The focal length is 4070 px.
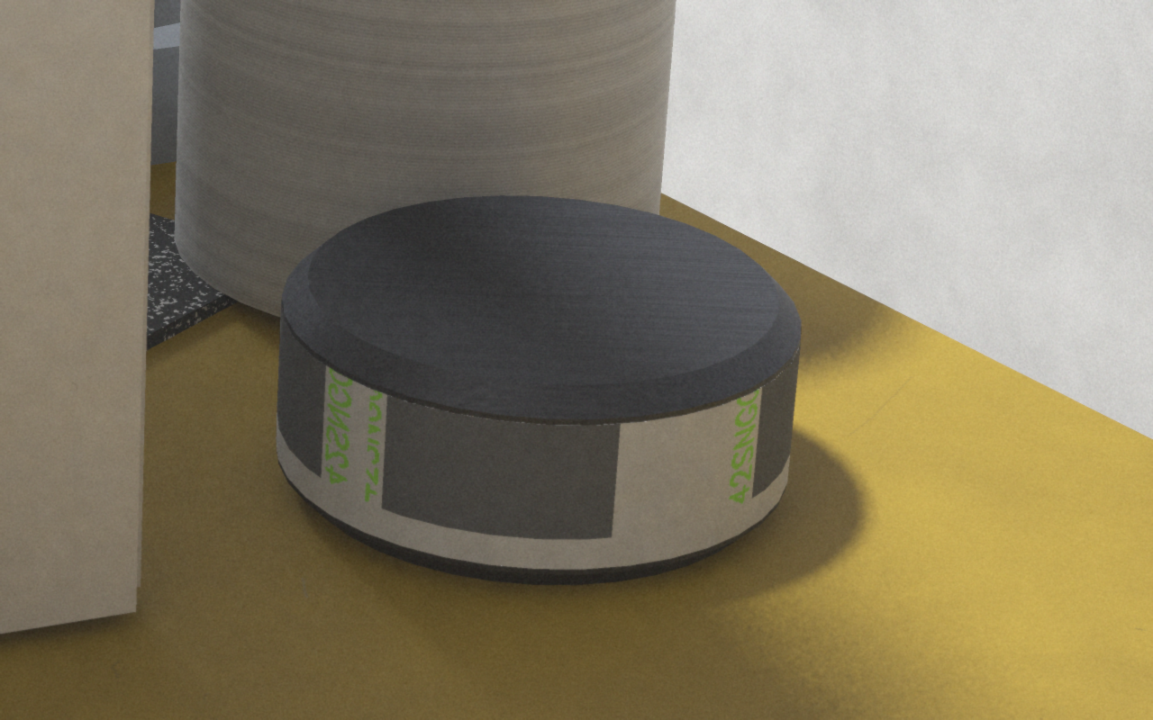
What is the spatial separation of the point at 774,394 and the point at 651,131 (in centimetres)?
9.7

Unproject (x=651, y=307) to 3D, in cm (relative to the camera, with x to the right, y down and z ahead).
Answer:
(1.2, -0.9, 65.8)

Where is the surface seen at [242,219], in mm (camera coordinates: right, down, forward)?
(-59, -25, 722)

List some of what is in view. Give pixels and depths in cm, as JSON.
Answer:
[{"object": "can", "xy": [536, 389], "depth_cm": 62.8}]

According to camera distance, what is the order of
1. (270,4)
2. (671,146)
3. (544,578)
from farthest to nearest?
(671,146)
(270,4)
(544,578)

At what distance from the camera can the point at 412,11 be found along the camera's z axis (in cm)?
69.3

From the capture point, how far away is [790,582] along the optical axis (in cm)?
64.9

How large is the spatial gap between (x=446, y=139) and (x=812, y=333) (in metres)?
0.08

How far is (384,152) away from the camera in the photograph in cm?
70.5

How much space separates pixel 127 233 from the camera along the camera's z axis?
593 millimetres

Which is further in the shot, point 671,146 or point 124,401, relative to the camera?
point 671,146

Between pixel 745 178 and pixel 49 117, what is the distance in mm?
652

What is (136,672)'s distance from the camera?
1.997ft

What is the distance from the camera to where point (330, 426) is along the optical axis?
2.113 ft

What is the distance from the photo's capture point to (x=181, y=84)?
2.415ft

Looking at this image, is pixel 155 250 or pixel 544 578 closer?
pixel 544 578

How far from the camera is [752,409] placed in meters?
0.64

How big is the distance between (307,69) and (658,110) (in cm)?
6.9
